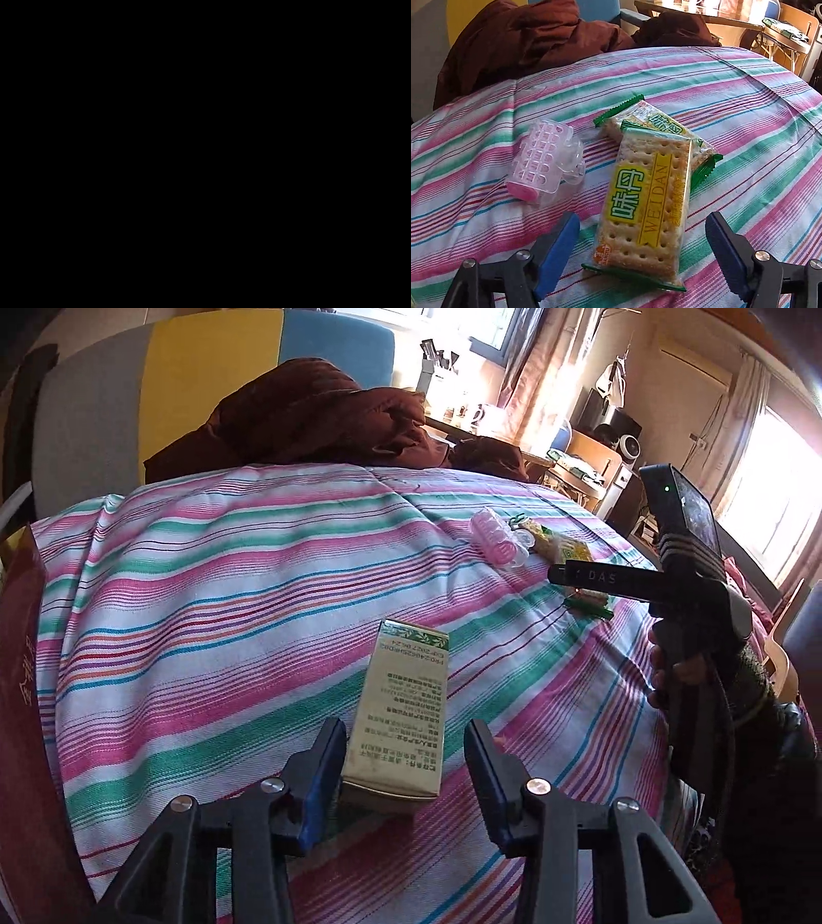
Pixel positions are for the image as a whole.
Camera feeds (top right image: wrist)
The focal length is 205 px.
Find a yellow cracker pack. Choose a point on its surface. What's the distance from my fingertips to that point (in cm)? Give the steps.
Where the fingertips would meet: pixel (644, 214), depth ~ 12.9 cm
Yellow cracker pack: pixel (646, 191), depth ~ 11.8 cm
Ahead = object depth - fingertip depth = 11.8 - 12.9 = -1.1 cm
Right of the fingertips ~ 0.2 cm
Down from the fingertips ~ -1.7 cm
Distance = sqrt(ahead**2 + right**2 + down**2) = sqrt((-1.1)**2 + 0.2**2 + (-1.7)**2) = 2.0 cm
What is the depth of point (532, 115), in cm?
20.6
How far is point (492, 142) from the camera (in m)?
0.172
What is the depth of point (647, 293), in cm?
10.0
